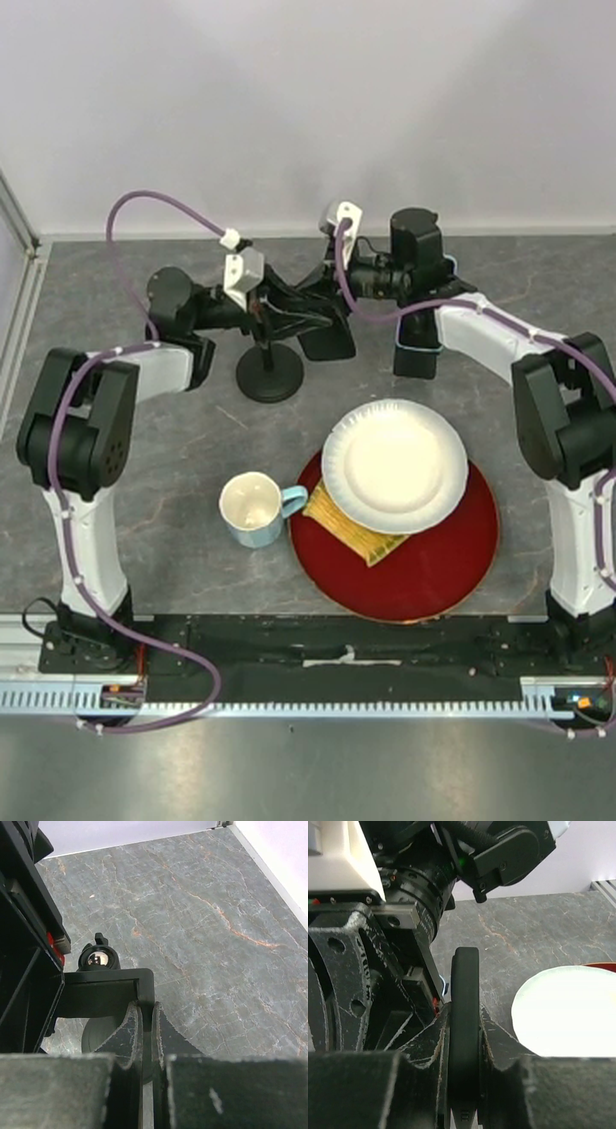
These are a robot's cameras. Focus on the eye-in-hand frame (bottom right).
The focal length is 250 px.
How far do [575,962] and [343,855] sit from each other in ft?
1.51

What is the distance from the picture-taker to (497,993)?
43.9 cm

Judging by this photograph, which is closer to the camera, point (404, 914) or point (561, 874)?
point (404, 914)

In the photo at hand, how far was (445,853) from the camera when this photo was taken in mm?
200

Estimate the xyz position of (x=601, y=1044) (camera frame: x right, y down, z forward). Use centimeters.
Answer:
(17.6, 8.8, 31.0)

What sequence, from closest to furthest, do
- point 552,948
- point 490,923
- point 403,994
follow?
point 403,994 → point 552,948 → point 490,923

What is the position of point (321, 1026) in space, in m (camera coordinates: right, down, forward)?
(-0.074, 0.027, 0.133)

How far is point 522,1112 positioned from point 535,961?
1.562 ft

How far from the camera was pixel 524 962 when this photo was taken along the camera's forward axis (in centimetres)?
49.3

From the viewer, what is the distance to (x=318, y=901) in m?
0.12

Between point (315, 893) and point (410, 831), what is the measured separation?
0.08 metres

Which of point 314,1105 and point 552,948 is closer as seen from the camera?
point 314,1105

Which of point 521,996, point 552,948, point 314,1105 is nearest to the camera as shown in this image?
point 314,1105

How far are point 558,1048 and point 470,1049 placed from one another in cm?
25.5

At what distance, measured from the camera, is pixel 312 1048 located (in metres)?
0.39

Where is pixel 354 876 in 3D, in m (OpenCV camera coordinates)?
(-0.048, -0.044, 0.112)

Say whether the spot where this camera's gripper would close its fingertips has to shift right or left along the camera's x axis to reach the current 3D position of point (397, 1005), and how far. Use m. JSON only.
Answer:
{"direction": "left", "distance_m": 0.043}

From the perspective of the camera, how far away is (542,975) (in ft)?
1.21

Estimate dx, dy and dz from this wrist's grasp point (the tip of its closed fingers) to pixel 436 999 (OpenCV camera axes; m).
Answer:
(-0.019, -0.002, 0.023)

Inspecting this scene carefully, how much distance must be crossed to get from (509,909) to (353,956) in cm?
58.8

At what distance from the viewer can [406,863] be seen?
0.569 feet

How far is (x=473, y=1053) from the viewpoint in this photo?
9.3 cm

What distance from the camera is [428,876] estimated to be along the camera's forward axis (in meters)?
0.18

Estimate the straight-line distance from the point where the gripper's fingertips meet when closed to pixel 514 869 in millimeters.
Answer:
113

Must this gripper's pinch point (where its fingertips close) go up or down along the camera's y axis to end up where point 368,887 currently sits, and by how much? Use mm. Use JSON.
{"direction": "up", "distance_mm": 59}

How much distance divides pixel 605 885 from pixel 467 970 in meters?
0.75
